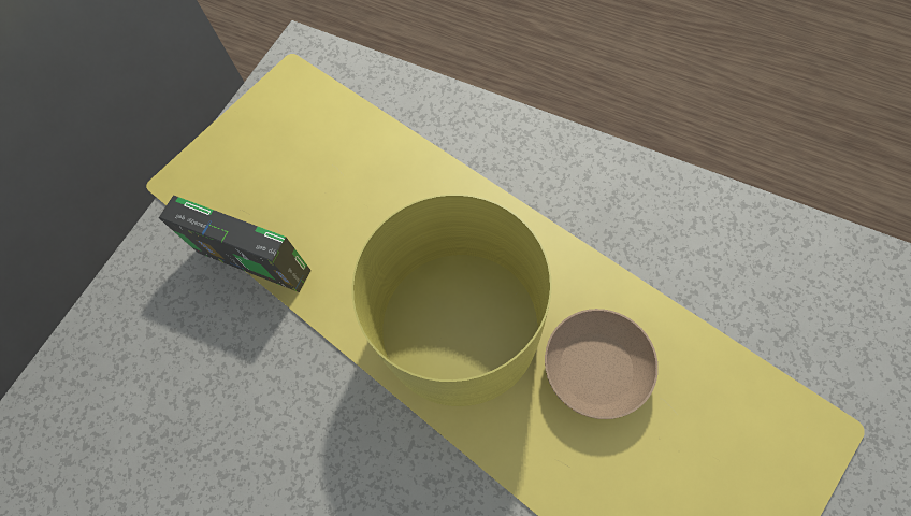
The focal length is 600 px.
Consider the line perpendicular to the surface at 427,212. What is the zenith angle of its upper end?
approximately 90 degrees
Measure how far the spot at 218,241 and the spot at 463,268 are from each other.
approximately 21 centimetres
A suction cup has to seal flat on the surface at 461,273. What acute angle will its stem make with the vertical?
approximately 0 degrees
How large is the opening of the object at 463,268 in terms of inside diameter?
approximately 14 centimetres
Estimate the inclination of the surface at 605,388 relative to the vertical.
approximately 90 degrees
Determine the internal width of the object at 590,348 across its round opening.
approximately 9 centimetres
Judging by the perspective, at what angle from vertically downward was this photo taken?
approximately 24 degrees
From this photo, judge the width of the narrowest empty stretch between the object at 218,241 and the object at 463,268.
approximately 8 centimetres
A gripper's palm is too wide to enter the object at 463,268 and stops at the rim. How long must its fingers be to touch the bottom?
approximately 11 centimetres
